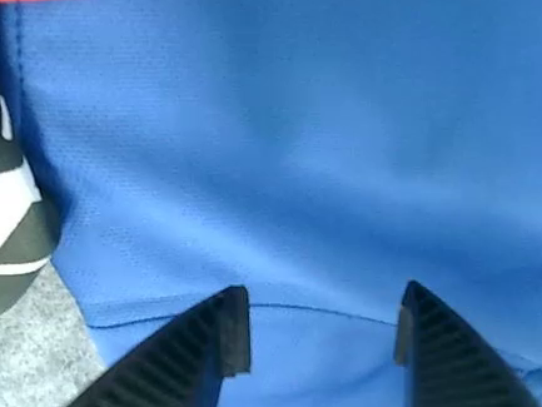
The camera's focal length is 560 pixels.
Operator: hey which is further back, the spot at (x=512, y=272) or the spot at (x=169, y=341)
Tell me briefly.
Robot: The spot at (x=512, y=272) is deeper.
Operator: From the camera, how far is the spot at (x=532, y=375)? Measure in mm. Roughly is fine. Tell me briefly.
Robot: 184 millimetres from the camera.
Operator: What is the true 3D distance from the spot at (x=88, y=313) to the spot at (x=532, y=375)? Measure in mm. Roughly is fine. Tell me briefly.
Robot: My estimate is 144 millimetres.
